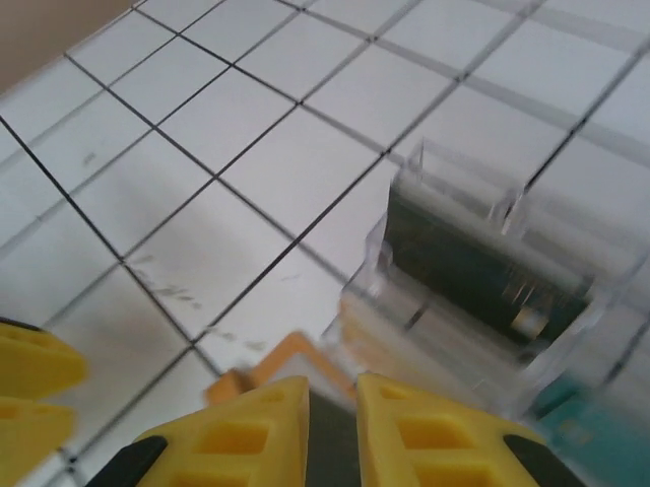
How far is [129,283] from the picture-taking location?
301 millimetres

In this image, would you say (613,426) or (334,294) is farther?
(334,294)

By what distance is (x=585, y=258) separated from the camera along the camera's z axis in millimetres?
247

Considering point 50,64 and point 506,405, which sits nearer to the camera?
point 506,405

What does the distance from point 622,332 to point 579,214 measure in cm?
7.9

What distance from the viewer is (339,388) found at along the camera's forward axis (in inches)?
9.11

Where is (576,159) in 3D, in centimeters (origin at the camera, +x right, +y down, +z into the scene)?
(17.7, -6.2, 27.9)

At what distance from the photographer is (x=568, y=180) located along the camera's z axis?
0.897 ft

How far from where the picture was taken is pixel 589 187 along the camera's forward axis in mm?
268

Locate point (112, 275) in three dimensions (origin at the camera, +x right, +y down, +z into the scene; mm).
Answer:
(-164, 21, 307)

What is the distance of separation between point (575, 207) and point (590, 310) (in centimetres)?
14.5

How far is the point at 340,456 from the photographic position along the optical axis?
0.691 feet

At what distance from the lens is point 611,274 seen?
23.9cm

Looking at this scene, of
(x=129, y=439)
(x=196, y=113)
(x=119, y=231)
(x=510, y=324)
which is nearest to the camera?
(x=510, y=324)

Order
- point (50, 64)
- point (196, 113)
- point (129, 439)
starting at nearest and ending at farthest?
1. point (129, 439)
2. point (196, 113)
3. point (50, 64)

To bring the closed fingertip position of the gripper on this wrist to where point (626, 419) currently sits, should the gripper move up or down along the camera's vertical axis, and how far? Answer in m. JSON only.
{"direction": "down", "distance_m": 0.026}

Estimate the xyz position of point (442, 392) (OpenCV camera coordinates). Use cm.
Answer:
(5.3, 6.6, 18.2)

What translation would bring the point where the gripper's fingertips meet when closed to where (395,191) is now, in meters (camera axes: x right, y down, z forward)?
(0.029, -0.059, 0.084)

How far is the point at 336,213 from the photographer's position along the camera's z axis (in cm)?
29.5

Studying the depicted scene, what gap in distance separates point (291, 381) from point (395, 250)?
0.12 m

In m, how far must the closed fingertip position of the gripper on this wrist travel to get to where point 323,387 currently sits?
0.15

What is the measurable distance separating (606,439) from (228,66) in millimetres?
412

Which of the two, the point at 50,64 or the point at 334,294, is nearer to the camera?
the point at 334,294

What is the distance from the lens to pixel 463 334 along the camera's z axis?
7.54 inches

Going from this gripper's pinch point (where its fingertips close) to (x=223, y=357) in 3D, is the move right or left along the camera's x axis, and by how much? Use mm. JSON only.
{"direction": "left", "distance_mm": 68}

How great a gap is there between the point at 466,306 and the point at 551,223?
0.13 metres

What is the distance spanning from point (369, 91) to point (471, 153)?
0.11 metres
